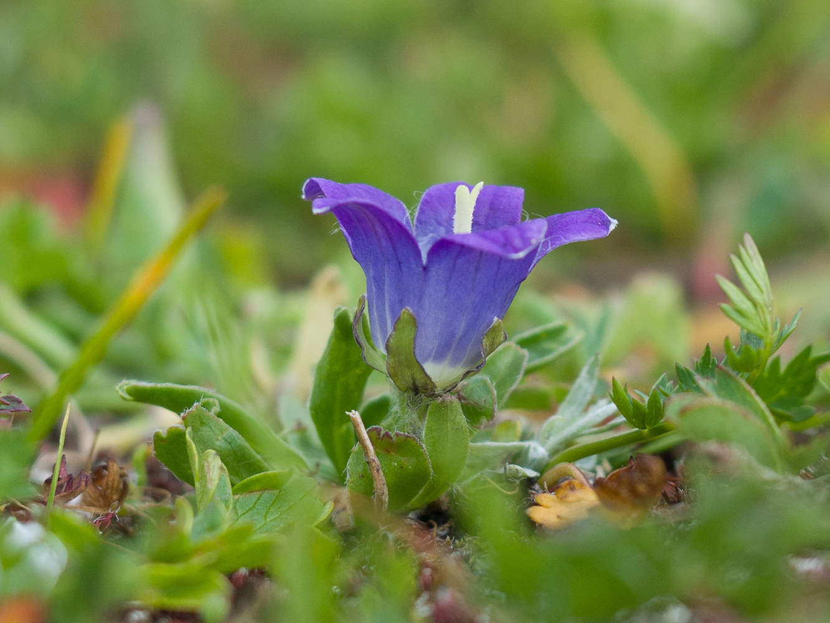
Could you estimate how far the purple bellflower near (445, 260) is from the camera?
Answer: 10.1 cm.
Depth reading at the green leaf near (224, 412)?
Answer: 10.9 cm.
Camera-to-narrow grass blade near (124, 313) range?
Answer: 13.3 cm.
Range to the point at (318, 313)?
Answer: 15.1 cm.
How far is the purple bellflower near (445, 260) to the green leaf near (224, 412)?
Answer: 2.6 cm.
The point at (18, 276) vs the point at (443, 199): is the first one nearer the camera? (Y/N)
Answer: N.
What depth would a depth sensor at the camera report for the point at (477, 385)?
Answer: 10.8 cm.
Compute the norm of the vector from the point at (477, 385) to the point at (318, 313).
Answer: 4.7 cm.
